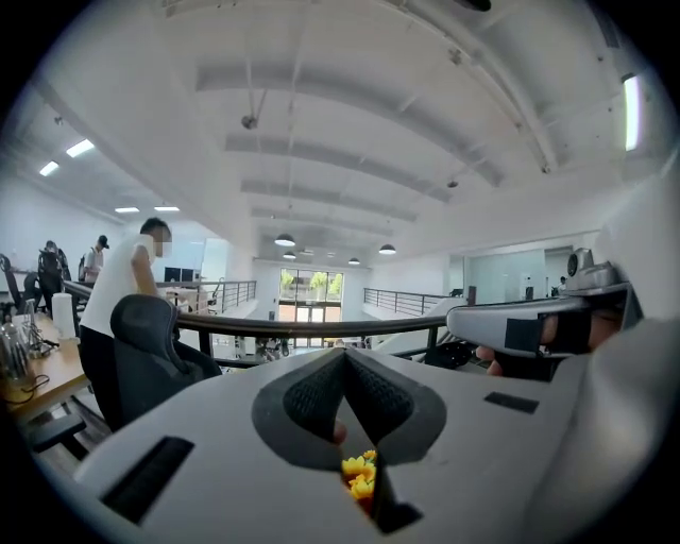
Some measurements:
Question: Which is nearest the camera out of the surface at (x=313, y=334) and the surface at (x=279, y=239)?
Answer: The surface at (x=313, y=334)

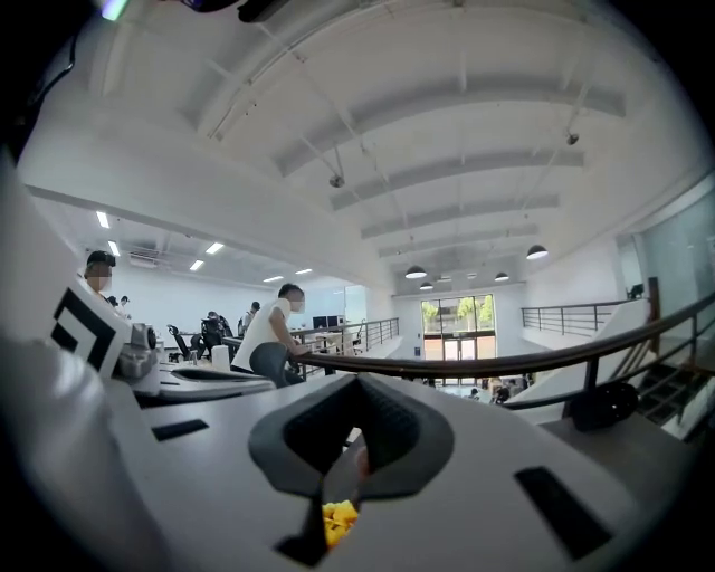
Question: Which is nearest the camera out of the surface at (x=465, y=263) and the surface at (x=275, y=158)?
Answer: The surface at (x=275, y=158)

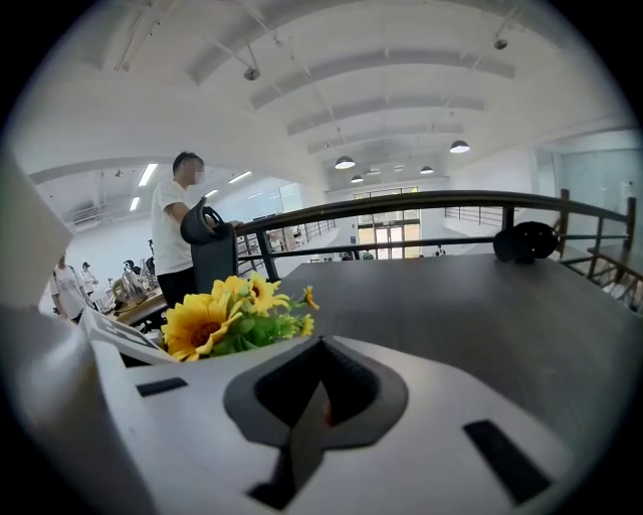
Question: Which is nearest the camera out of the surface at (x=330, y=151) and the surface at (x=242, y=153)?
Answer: The surface at (x=242, y=153)

